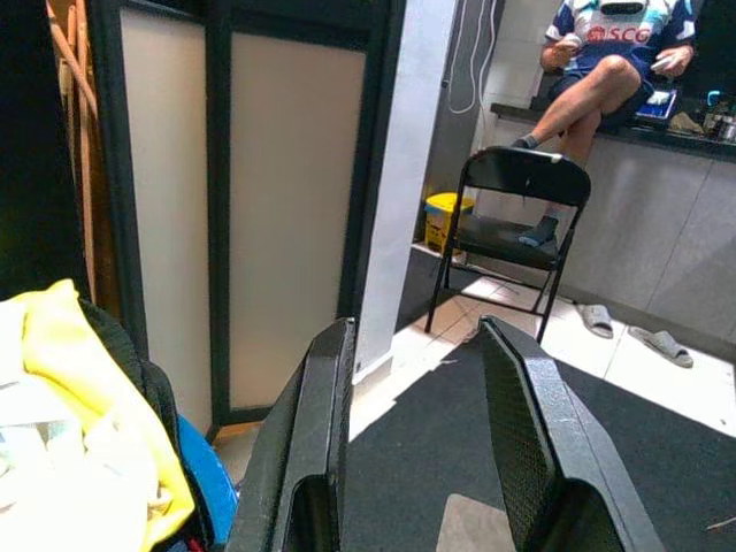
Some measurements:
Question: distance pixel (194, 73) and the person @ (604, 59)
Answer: Around 1.316m

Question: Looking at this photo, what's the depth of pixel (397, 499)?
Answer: Around 1.021m

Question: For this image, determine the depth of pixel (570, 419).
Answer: Around 0.075m

